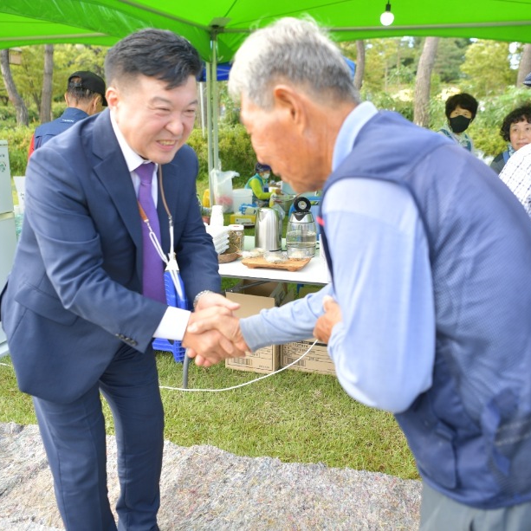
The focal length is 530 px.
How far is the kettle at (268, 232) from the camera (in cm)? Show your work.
Edges: (268, 207), (268, 251)
Actual size ≈ 32.5 cm
Apparent size = 251 - 207 = 44 px
Depth = focal length · actual size / apparent size = 530 · 32.5 / 44 = 391.5 cm
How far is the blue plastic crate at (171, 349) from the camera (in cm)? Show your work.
Edges: (154, 338), (184, 356)
Actual size ≈ 27.6 cm
Apparent size = √((184 - 154)² + (356 - 338)²) = 35 px
Depth = focal length · actual size / apparent size = 530 · 27.6 / 35 = 417.9 cm
